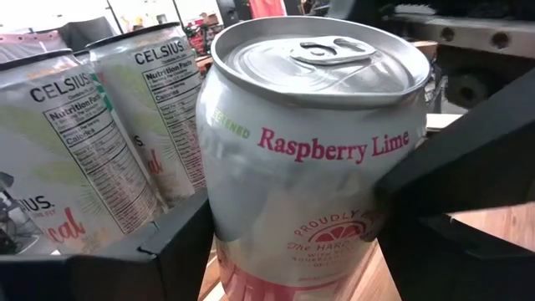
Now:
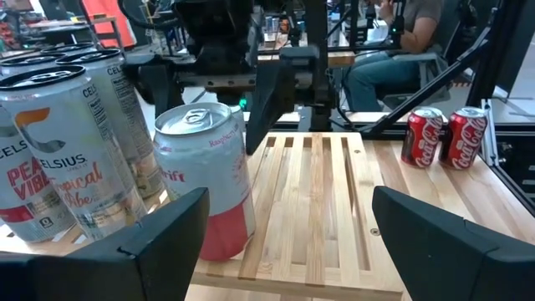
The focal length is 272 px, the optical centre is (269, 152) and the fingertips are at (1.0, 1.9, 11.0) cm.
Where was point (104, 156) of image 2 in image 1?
[86, 199]
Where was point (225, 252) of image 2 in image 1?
out of view
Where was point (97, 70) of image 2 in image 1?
[110, 59]
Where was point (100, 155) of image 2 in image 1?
[77, 198]
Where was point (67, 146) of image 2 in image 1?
[17, 183]
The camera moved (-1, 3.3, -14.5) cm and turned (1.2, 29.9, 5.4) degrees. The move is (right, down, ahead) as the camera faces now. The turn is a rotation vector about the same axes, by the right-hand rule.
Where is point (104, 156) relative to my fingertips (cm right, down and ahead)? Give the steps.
Same point in image 1: (86, 199)
Lens distortion: small
Corrected for the turn = (86, 199) rotated by (-1.2, -29.9, -5.4) degrees = (-273, 292)
Shift in x = -273 - 104 = -377 px
Pixels from centre = -273 - 269 = -542 px
Depth = (focal length * move right - pixels from centre * move ahead) / shift = (272 * (-1) - (-542) * (-14.5)) / (-377) = (-272 - 7859) / (-377) = -8131 / (-377) = 21.6 cm
Right of the camera = (x - centre x) * depth / focal length = (104 - 269) * 21.6 / 272 = -13.1 cm
Down from the camera = (y - centre y) * depth / focal length = (156 - 152) * 21.6 / 272 = 0.3 cm
Offset = (right, down, depth) - fingertips = (-13.1, 0.3, 21.6) - (1.0, 1.9, 11.0) = (-14.1, -1.6, 10.6) cm
Is that point where the fingertips would close? no
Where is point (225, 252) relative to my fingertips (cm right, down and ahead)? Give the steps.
Same point in image 1: out of view, so can't triangulate
Depth by eye: about 22.7 cm
Right of the camera = (x - centre x) * depth / focal length = (225 - 269) * 22.7 / 272 = -3.7 cm
Down from the camera = (y - centre y) * depth / focal length = (252 - 152) * 22.7 / 272 = 8.3 cm
Offset = (right, down, depth) - fingertips = (-3.7, 8.3, 22.7) - (1.0, 1.9, 11.0) = (-4.7, 6.4, 11.7) cm
Is that point where the fingertips would close? no
